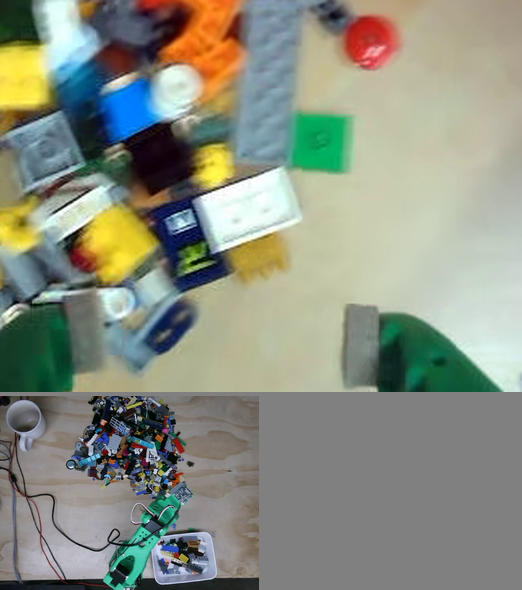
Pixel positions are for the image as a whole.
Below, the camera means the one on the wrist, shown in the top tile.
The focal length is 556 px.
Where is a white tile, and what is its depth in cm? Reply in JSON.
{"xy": [246, 212], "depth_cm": 17.7}
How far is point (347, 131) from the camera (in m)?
0.182
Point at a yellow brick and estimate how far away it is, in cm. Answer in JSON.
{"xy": [118, 240], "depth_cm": 17.6}
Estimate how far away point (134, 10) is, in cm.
18.2
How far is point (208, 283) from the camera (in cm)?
18.1
